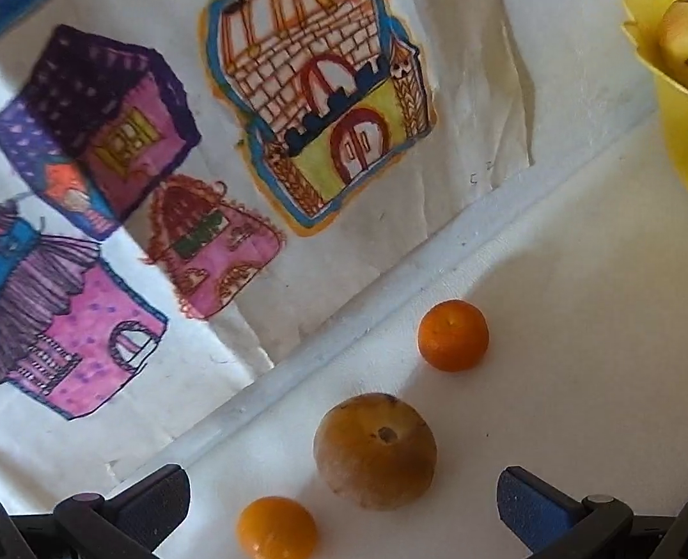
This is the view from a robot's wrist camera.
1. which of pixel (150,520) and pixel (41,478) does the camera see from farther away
Pixel (41,478).
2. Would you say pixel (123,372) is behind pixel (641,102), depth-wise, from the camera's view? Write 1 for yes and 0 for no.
0
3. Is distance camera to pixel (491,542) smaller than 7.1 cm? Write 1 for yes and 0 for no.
0
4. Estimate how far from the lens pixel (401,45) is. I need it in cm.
18 cm.
